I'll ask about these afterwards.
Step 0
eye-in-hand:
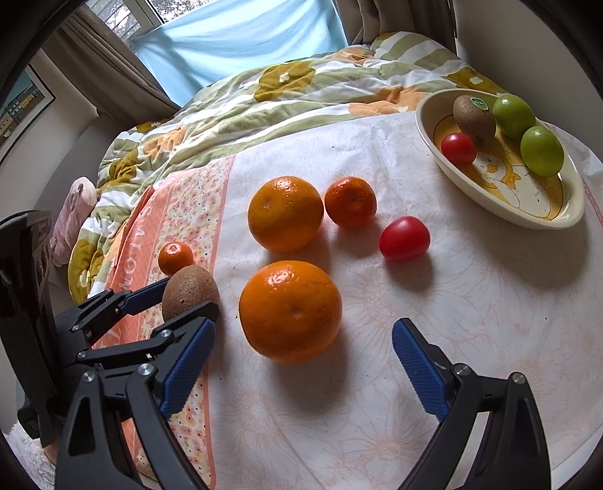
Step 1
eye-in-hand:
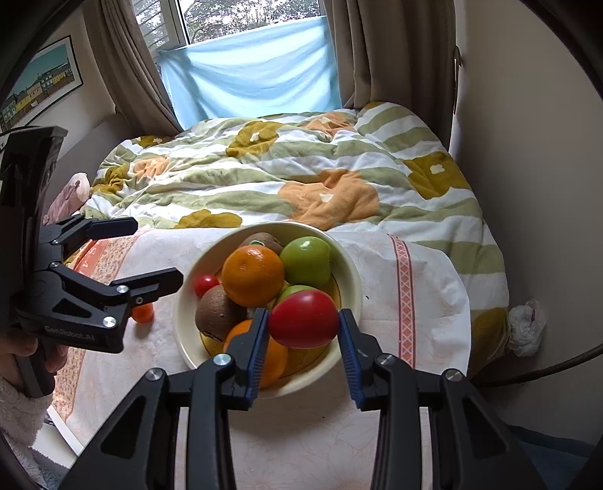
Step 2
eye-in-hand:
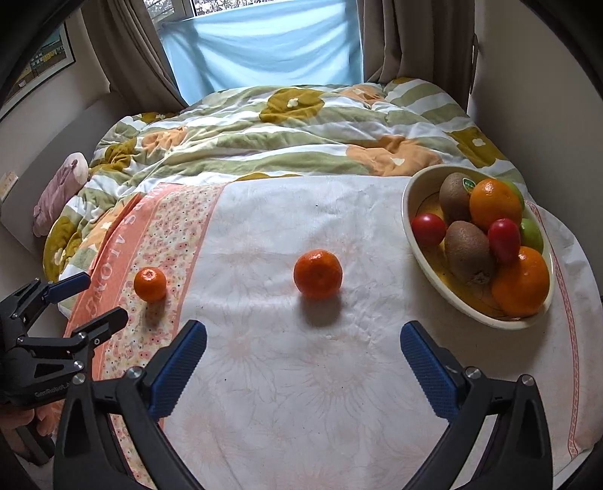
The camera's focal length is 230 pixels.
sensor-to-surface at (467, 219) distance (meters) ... 0.18
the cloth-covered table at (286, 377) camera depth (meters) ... 0.16
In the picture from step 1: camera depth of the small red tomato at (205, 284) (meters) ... 0.24
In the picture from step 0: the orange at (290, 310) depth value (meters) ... 0.11
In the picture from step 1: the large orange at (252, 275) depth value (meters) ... 0.19
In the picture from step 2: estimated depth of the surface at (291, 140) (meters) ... 0.64
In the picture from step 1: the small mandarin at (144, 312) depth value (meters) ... 0.24
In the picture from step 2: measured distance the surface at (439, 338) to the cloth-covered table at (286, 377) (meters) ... 0.13
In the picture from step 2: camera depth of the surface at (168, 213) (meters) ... 0.28
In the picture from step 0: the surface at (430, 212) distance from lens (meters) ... 0.16
